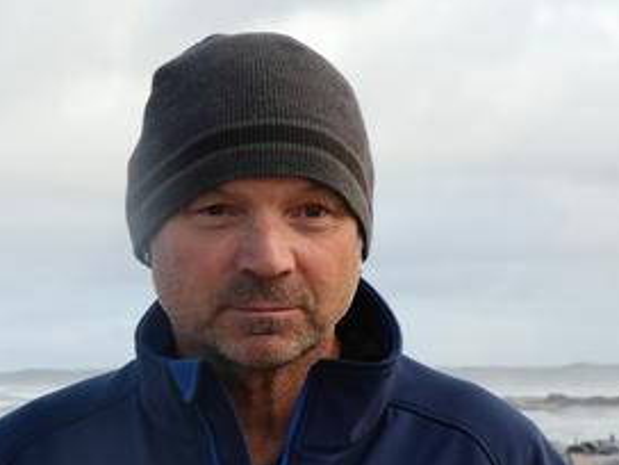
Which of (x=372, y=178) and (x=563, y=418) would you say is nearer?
(x=372, y=178)

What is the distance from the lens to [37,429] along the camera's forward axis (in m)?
2.31

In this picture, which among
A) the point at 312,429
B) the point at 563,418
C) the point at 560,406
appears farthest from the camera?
the point at 560,406

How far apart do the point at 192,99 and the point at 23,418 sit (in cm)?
48

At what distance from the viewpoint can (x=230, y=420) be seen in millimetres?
2179

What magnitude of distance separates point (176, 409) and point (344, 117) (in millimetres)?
439

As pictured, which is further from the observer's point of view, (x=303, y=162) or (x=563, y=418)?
(x=563, y=418)

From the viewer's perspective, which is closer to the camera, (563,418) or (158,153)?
(158,153)

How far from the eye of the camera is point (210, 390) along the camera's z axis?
2.19m

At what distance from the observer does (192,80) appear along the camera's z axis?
7.50 feet

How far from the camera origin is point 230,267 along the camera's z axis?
2203 millimetres

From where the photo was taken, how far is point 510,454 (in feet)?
7.34

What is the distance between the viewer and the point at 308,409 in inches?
86.0

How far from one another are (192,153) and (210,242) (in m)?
0.12

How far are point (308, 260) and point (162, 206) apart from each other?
8.2 inches

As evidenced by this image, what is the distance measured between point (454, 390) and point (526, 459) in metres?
0.13

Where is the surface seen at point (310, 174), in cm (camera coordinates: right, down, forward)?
(0, -7, 220)

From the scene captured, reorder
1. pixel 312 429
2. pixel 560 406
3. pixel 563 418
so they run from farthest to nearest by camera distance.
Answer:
pixel 560 406 > pixel 563 418 > pixel 312 429

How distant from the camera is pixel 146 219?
2.30m

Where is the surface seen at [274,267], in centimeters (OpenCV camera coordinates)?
(-4, 4, 216)

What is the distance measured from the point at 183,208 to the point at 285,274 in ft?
0.55

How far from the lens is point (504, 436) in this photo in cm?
225

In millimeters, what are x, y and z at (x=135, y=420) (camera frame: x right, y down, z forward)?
(-228, 246, 2276)
